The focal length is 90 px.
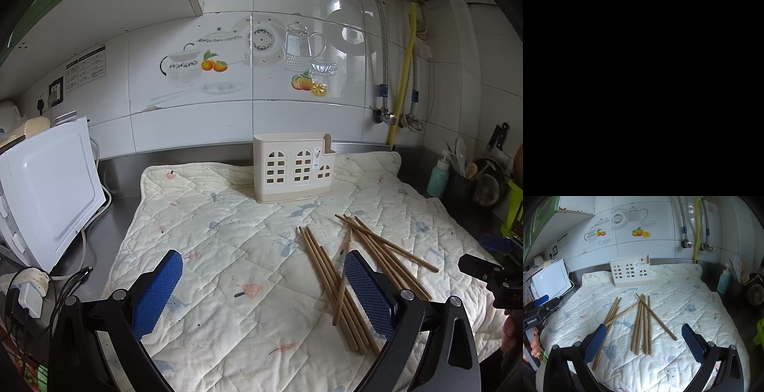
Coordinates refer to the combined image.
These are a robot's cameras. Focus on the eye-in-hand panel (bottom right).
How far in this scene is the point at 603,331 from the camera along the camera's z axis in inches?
3.83

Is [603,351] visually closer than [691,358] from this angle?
No

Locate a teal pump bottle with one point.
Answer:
[723, 281]

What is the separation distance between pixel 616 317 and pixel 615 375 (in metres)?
0.179

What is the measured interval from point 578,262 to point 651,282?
57.2 cm

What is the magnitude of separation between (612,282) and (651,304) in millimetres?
311

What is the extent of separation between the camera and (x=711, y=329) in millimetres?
204

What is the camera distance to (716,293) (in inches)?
12.37

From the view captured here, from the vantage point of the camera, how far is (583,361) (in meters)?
0.043

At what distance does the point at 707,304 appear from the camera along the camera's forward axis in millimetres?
290

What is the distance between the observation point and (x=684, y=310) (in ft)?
0.943

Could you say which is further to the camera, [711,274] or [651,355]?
[711,274]

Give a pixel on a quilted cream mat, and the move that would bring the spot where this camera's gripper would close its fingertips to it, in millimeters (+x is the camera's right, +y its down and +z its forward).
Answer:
(688, 301), offset (171, -25, 193)

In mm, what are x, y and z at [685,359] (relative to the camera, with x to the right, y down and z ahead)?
(94, 134, 157)

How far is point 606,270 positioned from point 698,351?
1.951ft

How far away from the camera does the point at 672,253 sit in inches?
18.22

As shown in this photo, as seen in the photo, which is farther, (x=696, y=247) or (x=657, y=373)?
(x=696, y=247)

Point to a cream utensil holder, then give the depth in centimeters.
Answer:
(630, 273), 43.5 centimeters

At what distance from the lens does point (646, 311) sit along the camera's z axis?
30.3 centimetres

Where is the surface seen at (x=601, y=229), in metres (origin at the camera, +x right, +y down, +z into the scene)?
(-0.254, -0.419, 0.404)
